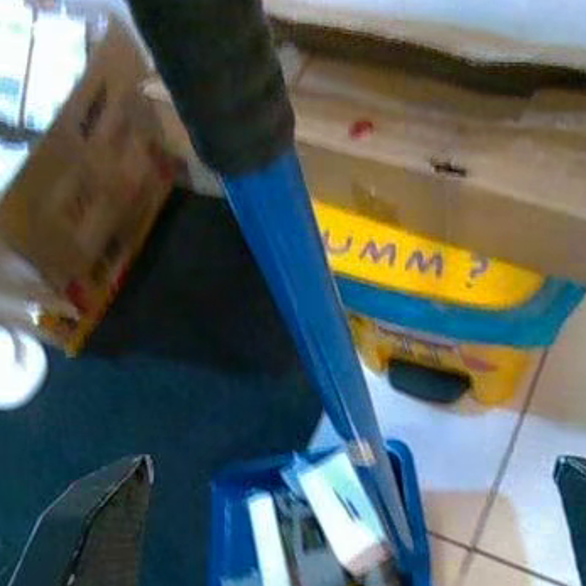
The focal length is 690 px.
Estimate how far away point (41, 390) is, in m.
0.999
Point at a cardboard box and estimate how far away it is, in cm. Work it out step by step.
Location: (487, 144)
Edges: (437, 238), (472, 32)
Span in pixels = sqrt((472 - 437)**2 + (238 - 32)**2) = 209 px
Real span ~ 18.3 cm
Depth = focal length * real span / span in pixels = 690 * 18.3 / 209 = 60.4 cm
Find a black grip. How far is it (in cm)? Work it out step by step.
Location: (247, 132)
Edges: (170, 88), (275, 57)
Span in pixels = sqrt((275 - 170)**2 + (88 - 57)**2) = 109 px
Real span ~ 2.0 cm
Depth = focal length * real span / span in pixels = 690 * 2.0 / 109 = 12.7 cm
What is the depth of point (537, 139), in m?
0.543
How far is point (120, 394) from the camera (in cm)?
96.7
